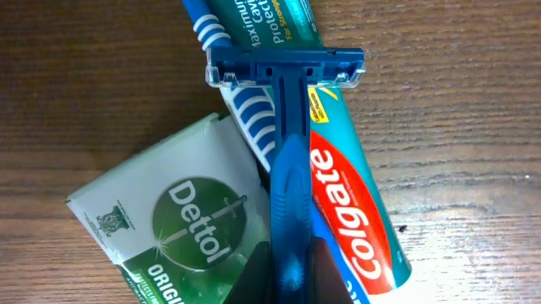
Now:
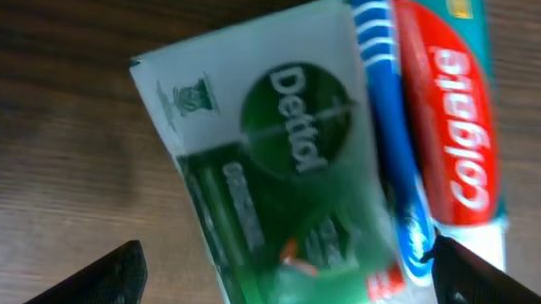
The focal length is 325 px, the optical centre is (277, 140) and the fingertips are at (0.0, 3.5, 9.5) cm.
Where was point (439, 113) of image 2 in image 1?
[327, 201]
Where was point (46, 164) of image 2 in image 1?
[39, 276]
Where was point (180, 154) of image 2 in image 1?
[116, 263]
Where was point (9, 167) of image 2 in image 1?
[14, 283]
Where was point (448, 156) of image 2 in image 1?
[343, 237]
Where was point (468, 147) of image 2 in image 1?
[354, 227]
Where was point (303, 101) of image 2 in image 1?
[199, 207]
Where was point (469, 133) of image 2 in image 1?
[352, 215]
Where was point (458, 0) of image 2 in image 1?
[317, 107]
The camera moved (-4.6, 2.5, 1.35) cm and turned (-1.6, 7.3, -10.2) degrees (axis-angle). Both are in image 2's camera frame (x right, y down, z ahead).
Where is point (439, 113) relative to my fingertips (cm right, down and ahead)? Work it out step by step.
Same point in image 1: (327, 201)
Lens distortion: small
Corrected for the turn = (327, 201) rotated by (1.6, -7.3, 10.2) degrees = (275, 195)
Shift in x = 275 - 439 = -164 px
Pixels from centre = 275 - 277 = -2 px
Depth = (focal length · move right - pixels from centre · move ahead) / shift = (325 · (-4.6) - (-2) · 1.35) / (-164) = (-1495 - (-2.7)) / (-164) = -1492.3 / (-164) = 9.1 cm
Right of the camera = (x - centre x) · depth / focal length = (439 - 277) · 9.1 / 325 = 4.5 cm
Down from the camera = (y - centre y) · depth / focal length = (113 - 140) · 9.1 / 325 = -0.8 cm
From the fingertips = (right, down, depth) - fingertips = (4.5, -0.8, 9.1) - (0.0, 3.5, 9.5) = (4.5, -4.3, -0.4) cm
If I closed now, would that point be between the fingertips? no
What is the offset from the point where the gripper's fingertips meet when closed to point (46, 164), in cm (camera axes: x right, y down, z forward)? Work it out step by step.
Same point in image 1: (39, 276)
Lens distortion: small
Corrected for the turn = (39, 276) rotated by (1.6, -7.3, 10.2) degrees = (-51, 228)
Shift in x = -51 - 46 = -97 px
Pixels from centre = -51 - 277 = -328 px
Depth = (focal length · move right - pixels from centre · move ahead) / shift = (325 · (-4.6) - (-328) · 1.35) / (-97) = (-1495 - (-442.8)) / (-97) = -1052.2 / (-97) = 10.8 cm
Right of the camera = (x - centre x) · depth / focal length = (46 - 277) · 10.8 / 325 = -7.7 cm
Down from the camera = (y - centre y) · depth / focal length = (164 - 140) · 10.8 / 325 = 0.8 cm
From the fingertips = (right, down, depth) - fingertips = (-7.7, 0.8, 10.8) - (0.0, 3.5, 9.5) = (-7.7, -2.7, 1.3) cm
If I closed now, would that point be between the fingertips? no
